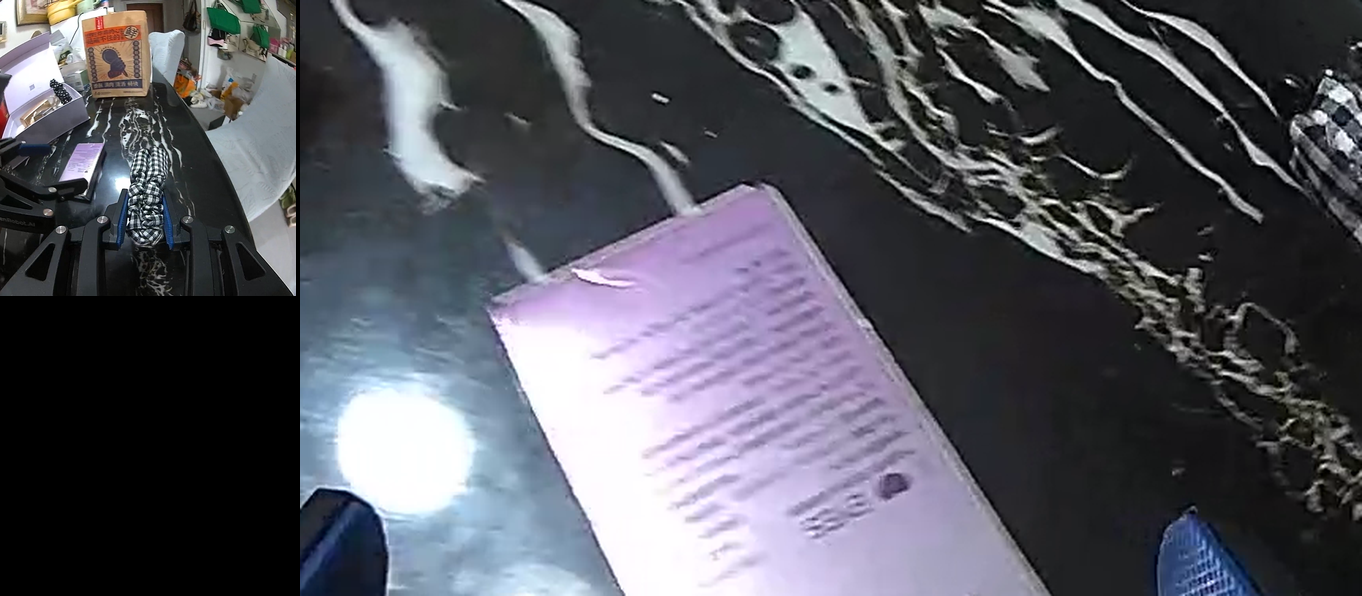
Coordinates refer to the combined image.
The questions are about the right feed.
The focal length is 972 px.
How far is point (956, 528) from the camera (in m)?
0.131
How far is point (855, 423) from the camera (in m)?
0.139
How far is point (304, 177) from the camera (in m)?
0.178
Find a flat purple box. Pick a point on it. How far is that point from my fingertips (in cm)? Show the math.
Where the fingertips would meet: pixel (761, 477), depth ≈ 13.1 cm
Flat purple box: pixel (770, 500), depth ≈ 13.2 cm
Ahead = object depth − fingertip depth = 13.2 − 13.1 = 0.1 cm
Right of the fingertips ≈ 0.1 cm
Down from the fingertips ≈ 0.4 cm
Straight-line distance = √(ahead² + right² + down²) = √(0.1² + 0.1² + 0.4²) = 0.4 cm
